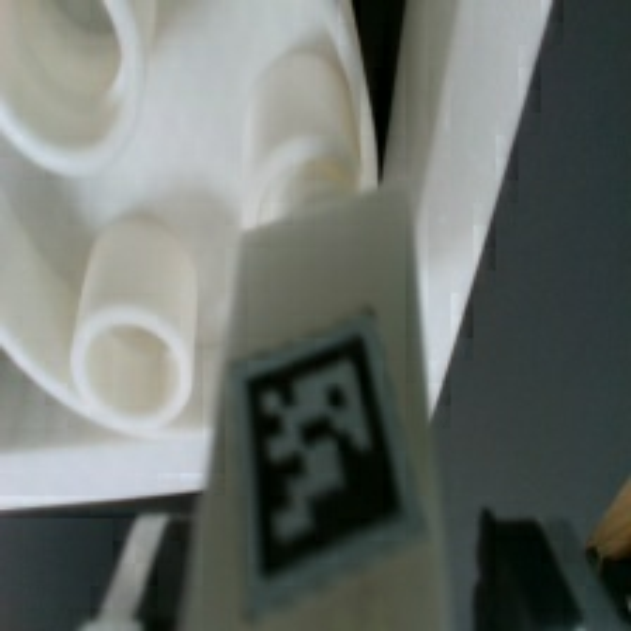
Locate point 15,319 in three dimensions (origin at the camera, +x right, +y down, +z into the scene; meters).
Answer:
(-0.080, 0.001, 0.118)

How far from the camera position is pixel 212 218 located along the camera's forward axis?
0.443 ft

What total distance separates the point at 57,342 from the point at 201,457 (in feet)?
0.16

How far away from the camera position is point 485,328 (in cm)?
19.2

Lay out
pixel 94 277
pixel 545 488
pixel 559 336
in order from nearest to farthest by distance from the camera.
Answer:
pixel 94 277
pixel 559 336
pixel 545 488

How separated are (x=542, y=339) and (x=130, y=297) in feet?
0.56

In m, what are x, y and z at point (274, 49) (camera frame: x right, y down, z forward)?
(-0.012, -0.037, 0.113)

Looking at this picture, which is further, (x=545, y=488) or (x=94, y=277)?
(x=545, y=488)

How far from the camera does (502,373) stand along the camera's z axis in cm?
20.9

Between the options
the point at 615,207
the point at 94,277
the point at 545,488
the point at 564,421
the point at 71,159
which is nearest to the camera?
the point at 71,159

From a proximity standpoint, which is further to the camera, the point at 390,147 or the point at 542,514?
the point at 542,514

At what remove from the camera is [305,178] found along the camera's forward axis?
0.11m

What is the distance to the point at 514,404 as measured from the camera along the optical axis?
22.3 centimetres

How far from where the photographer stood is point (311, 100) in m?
0.11

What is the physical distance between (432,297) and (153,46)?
0.09 meters

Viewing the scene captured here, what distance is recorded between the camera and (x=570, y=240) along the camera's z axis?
0.573 feet

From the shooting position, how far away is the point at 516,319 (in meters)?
0.19

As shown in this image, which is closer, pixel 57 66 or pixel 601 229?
pixel 57 66

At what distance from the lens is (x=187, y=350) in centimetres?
13.0

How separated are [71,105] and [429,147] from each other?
82mm

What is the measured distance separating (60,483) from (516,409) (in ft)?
0.66

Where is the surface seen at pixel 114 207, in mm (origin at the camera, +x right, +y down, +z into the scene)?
(-59, -17, 129)

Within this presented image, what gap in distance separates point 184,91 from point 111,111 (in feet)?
0.07
